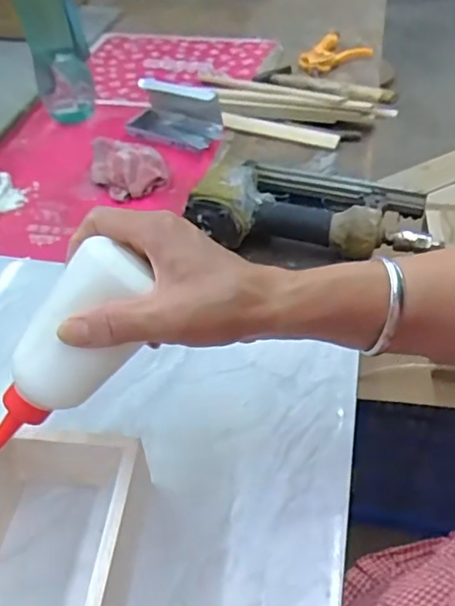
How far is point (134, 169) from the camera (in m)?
0.689
